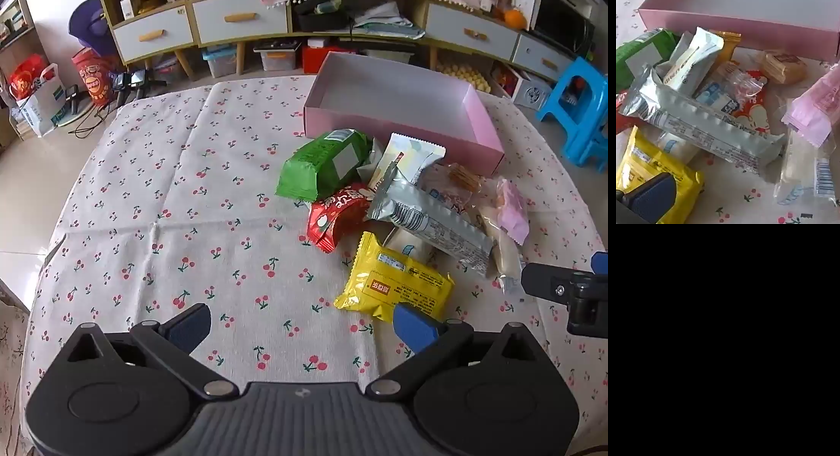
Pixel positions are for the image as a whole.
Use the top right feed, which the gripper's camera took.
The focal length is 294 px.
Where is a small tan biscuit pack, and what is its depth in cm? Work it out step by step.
Pixel: (784, 67)
Edge pixels: (757, 59), (805, 77)
Apparent size = √((805 - 757)² + (77 - 59)²) = 51 px
Real size ≈ 5.1 cm
Distance from the camera = focal length · real size / apparent size = 294 · 5.1 / 51 = 29.4 cm
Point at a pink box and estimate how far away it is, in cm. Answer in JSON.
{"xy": [740, 25], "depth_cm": 30.1}
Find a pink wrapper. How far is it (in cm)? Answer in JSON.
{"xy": [825, 100], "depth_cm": 23.8}
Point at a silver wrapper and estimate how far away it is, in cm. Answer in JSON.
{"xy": [708, 124], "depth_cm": 22.6}
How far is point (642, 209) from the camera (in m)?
0.10
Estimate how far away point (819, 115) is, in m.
0.23
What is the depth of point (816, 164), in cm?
22.9
